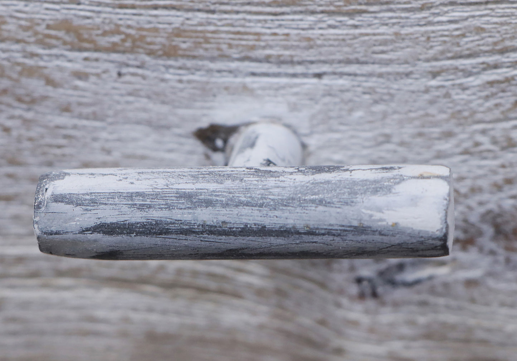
1. What does the wooden dowel near (247, 212) measure lengthwise? Answer in cm. Number only.
6.5
2. How wide is the wooden dowel near (247, 212), for grasping purposes? Answer in cm. Number only.
1.4
3. Compute the depth of the wooden dowel near (247, 212) in camera coordinates. Answer in cm. Number only.
9.4
